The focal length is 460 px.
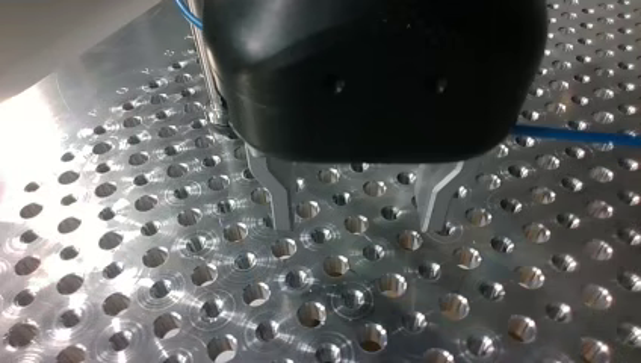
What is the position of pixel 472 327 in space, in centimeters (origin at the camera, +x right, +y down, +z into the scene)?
(4.5, 4.0, 14.0)

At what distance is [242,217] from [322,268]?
0.127 feet

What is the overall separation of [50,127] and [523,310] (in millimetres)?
216

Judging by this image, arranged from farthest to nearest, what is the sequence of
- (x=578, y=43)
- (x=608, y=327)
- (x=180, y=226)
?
1. (x=578, y=43)
2. (x=180, y=226)
3. (x=608, y=327)

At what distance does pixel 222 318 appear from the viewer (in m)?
0.145

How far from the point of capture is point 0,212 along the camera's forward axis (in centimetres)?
18.1

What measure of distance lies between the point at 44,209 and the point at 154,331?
7.8 centimetres

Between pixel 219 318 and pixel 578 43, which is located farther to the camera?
pixel 578 43

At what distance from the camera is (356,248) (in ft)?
0.533

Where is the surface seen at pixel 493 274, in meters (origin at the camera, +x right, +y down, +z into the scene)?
(0.056, 0.026, 0.153)

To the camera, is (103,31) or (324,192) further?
(103,31)

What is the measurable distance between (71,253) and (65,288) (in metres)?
0.015

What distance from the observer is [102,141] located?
0.209 metres

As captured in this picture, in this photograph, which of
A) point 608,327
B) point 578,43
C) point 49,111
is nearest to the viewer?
point 608,327

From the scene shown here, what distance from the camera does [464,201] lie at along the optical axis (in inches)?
6.90

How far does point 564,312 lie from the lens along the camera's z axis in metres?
0.143

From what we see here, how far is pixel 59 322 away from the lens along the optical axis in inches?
5.75

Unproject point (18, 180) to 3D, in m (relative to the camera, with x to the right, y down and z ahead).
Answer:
(-0.128, -0.006, 0.193)

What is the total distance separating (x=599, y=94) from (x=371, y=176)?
0.128 m

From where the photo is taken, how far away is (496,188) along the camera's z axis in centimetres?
18.0

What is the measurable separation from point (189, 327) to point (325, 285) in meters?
0.045

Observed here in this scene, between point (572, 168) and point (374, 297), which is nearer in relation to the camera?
point (374, 297)

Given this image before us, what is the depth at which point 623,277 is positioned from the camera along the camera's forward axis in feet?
0.498
